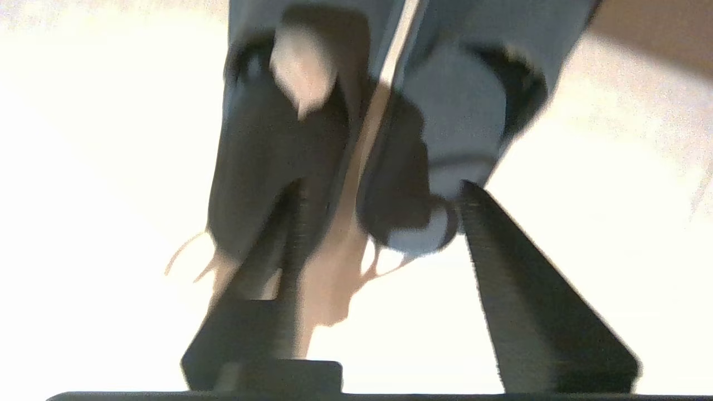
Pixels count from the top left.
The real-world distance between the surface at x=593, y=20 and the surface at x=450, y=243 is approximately 174 mm.
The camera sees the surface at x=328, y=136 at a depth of 218 mm.
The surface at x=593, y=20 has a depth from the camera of 235 mm.
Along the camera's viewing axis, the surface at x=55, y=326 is 256 mm out.
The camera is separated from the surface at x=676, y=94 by 247 mm.
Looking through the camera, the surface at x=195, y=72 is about 231 mm away.
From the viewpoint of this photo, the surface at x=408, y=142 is 236 mm away.
